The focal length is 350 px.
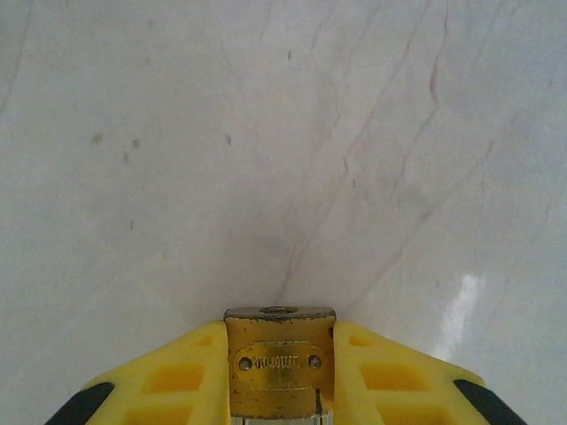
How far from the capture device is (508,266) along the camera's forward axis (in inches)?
4.03

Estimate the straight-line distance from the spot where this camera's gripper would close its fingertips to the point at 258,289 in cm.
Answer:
1.7

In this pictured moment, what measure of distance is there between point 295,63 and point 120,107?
2.14 inches

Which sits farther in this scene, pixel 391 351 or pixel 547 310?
pixel 547 310

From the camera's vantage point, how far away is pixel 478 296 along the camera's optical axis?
102mm

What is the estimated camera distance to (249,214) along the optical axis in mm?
102

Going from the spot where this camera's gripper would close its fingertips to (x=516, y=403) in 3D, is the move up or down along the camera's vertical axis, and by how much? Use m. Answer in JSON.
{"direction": "down", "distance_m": 0.020}

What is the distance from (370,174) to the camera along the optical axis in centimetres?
10.3

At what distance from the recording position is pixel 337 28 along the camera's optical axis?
0.107 metres

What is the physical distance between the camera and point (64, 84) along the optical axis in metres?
0.103

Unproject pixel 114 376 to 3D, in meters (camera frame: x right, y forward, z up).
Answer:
(-0.031, 0.065, -0.031)

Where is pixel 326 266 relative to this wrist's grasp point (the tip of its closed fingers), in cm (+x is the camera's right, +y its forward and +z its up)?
(1.3, 0.8, 2.0)

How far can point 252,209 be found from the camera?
102 mm

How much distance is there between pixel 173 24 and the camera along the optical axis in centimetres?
10.5

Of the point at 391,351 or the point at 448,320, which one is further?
the point at 448,320

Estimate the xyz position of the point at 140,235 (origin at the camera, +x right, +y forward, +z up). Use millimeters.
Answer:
(-40, 100, -6)

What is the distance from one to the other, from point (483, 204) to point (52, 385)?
135mm

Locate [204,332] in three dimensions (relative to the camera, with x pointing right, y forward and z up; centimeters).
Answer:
(-1.8, 8.4, -2.9)

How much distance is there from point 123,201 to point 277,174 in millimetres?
46

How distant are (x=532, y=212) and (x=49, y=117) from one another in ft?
0.484

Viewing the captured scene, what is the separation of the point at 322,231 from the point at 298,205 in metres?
0.010

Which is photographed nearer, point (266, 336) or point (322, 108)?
point (266, 336)

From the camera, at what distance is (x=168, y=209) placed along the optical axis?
101 mm

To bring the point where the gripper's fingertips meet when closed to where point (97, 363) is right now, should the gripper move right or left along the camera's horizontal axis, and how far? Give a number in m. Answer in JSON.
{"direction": "left", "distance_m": 0.052}
